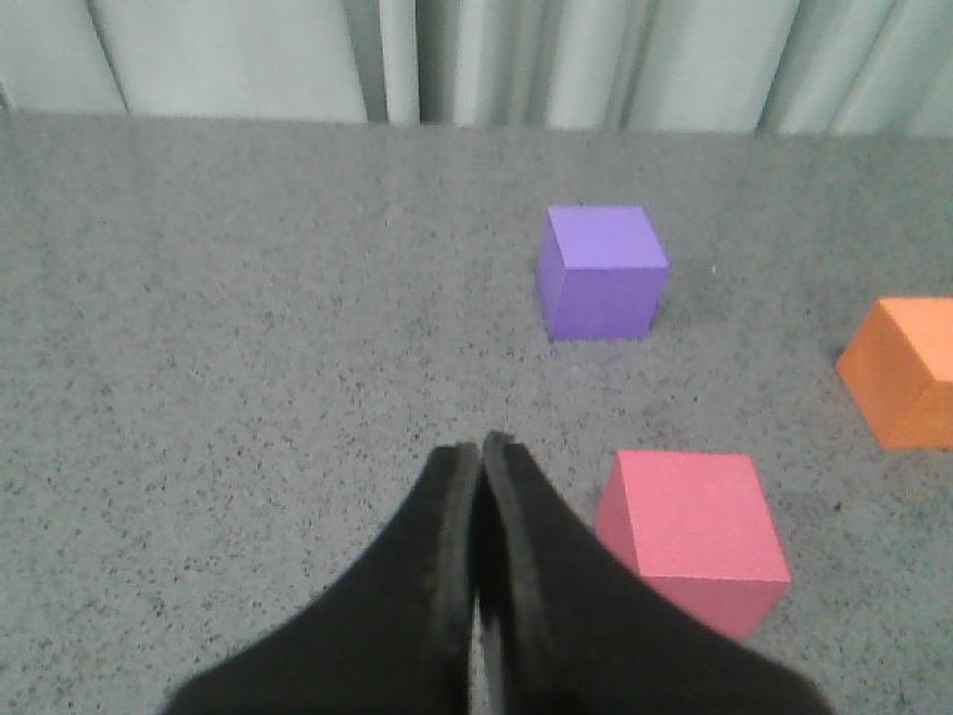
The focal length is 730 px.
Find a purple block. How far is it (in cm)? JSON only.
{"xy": [603, 264], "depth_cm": 41.3}
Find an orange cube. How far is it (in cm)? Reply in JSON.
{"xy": [895, 365], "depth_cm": 39.4}
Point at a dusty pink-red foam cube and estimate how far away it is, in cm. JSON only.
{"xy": [682, 517], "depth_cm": 30.0}
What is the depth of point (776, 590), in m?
0.29
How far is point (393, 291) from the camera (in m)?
0.47
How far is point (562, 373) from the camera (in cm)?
43.1
